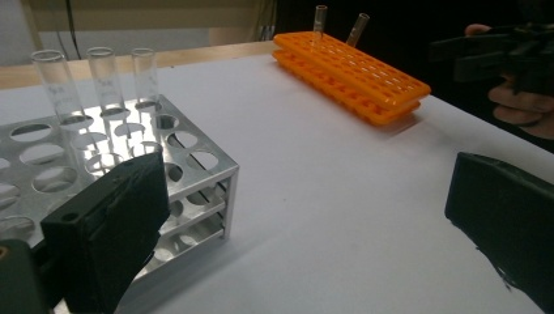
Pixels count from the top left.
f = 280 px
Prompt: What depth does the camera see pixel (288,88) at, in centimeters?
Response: Around 44.1 centimeters.

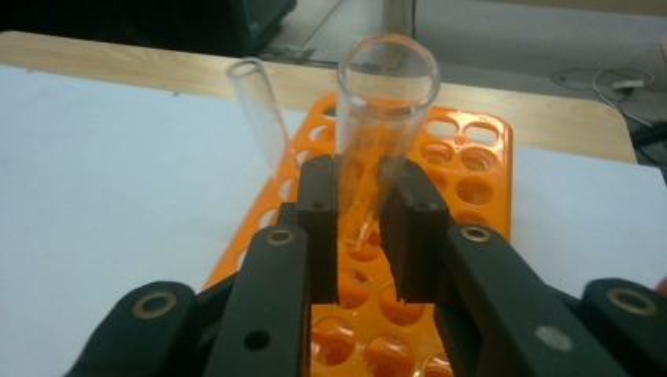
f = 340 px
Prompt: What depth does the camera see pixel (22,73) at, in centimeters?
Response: Around 37.9 centimeters.

